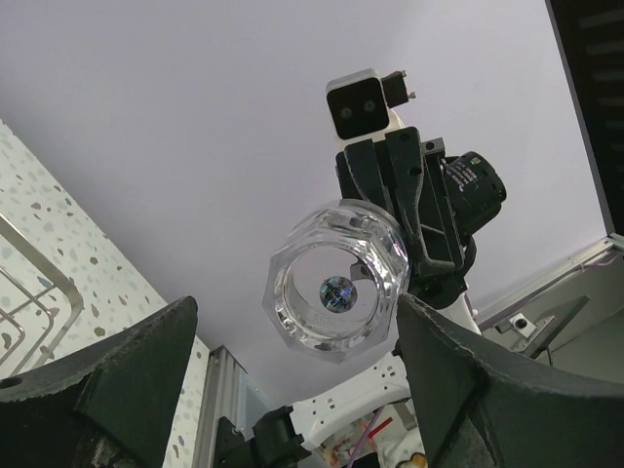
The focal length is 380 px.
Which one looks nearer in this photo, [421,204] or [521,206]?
[421,204]

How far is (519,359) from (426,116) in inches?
28.83

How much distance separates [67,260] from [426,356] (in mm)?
606

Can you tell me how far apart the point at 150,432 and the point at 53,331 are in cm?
46.4

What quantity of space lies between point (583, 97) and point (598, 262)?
6.050 feet

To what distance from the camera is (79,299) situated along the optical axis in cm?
36.9

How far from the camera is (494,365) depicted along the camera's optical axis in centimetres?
7.9

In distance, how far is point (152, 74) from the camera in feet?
2.191

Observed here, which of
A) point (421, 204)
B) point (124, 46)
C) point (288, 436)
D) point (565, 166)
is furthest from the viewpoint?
point (565, 166)

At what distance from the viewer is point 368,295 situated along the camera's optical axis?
13.5 centimetres

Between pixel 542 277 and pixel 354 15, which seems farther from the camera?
pixel 542 277

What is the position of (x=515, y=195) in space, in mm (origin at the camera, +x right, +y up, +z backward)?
(434, 92, -832)

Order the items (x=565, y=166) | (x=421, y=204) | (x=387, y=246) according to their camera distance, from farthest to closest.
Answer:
(x=565, y=166) > (x=421, y=204) > (x=387, y=246)

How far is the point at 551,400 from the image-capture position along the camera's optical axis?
0.173 ft

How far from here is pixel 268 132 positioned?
28.58 inches

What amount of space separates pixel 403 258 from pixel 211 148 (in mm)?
636

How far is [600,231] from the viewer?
2.947ft

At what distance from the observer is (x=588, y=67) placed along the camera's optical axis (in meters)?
2.111

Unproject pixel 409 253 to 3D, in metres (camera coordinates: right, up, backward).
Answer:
(0.043, -0.008, -0.180)

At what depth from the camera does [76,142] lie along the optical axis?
68.4cm

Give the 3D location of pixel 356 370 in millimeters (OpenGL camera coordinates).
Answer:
(95, -331, -946)

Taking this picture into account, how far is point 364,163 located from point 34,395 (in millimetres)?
225

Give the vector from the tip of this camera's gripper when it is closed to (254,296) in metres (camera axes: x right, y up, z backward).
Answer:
(-0.132, -0.107, -0.692)

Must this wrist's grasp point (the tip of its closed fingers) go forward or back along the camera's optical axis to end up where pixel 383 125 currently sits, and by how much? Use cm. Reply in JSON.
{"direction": "forward", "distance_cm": 14.4}

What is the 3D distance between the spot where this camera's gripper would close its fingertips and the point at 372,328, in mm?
32

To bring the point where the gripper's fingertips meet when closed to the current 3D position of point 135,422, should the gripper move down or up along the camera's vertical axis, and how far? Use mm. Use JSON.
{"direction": "down", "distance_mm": 22}

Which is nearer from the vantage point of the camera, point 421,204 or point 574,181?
point 421,204
